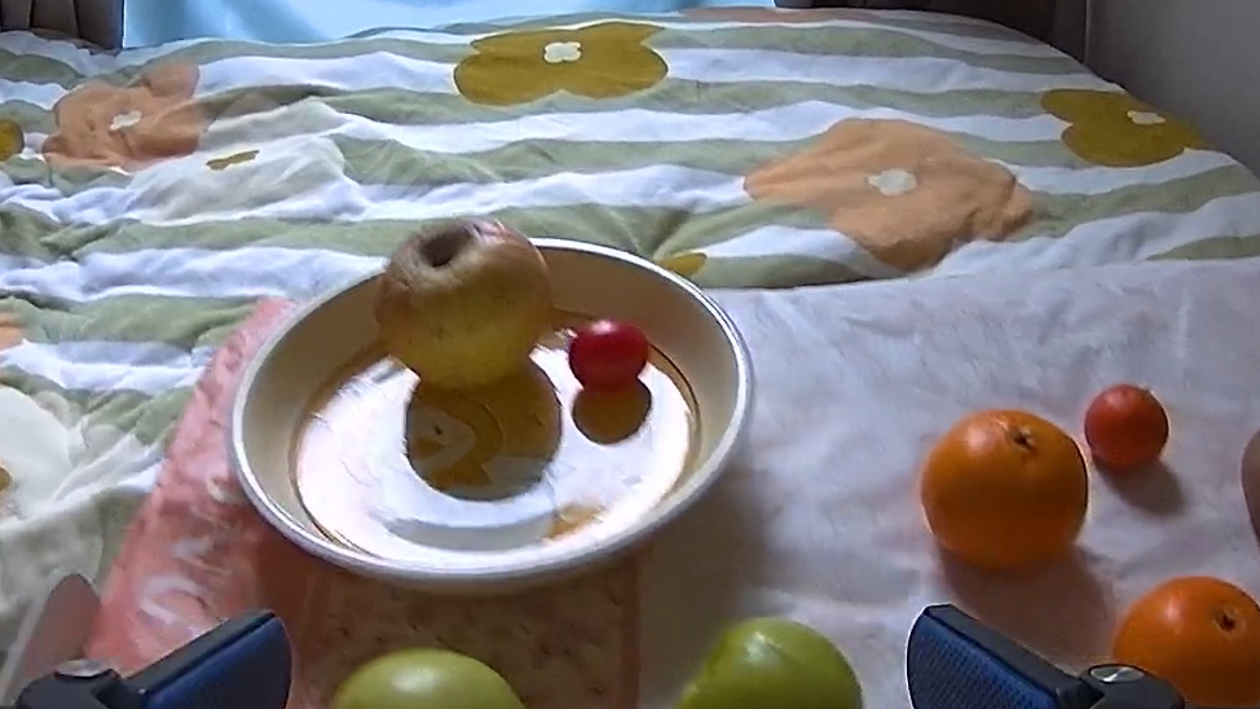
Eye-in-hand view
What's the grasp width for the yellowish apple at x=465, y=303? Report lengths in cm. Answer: approximately 7.1 cm
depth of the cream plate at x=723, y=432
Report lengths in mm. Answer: approximately 341 mm
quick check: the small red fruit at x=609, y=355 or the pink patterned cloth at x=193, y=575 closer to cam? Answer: the pink patterned cloth
